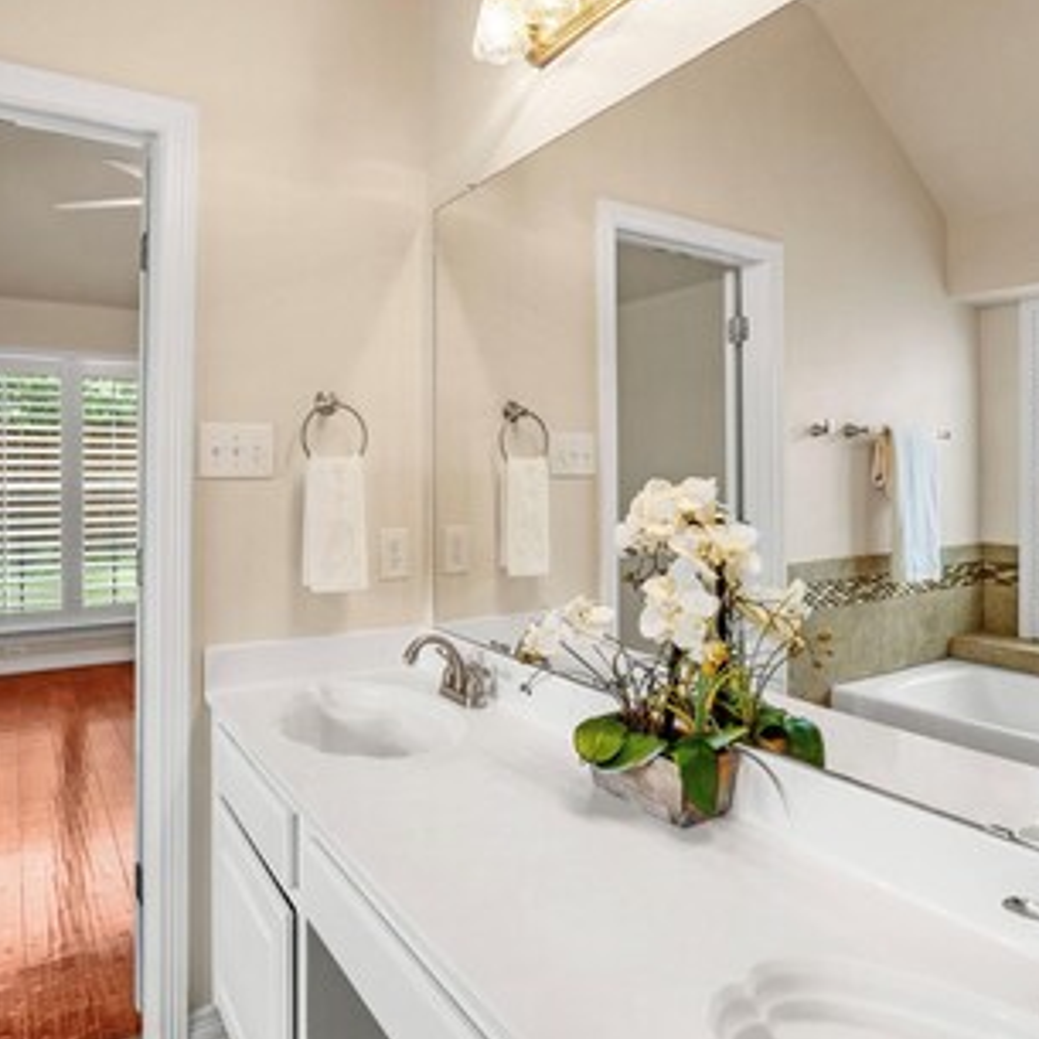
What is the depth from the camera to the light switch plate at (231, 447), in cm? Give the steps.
Edges: (197, 451), (275, 451)
Real span parallel to the image plane ≈ 16.6 cm
Span in pixels = 275 − 197 = 78 px
Focal length ≈ 830 px
Depth = focal length × real span / span in pixels = 830 × 16.6 / 78 = 176.6 cm
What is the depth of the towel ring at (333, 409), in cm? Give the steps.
Edges: (298, 426), (369, 426)
Real span parallel to the image plane ≈ 15.8 cm
Span in pixels = 369 − 298 = 71 px
Depth = focal length × real span / span in pixels = 830 × 15.8 / 71 = 184.7 cm
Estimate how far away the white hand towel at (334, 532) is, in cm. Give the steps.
Edges: (334, 455), (334, 594)
Real span parallel to the image plane ≈ 30.2 cm
Span in pixels = 594 − 455 = 139 px
Depth = focal length × real span / span in pixels = 830 × 30.2 / 139 = 180.3 cm
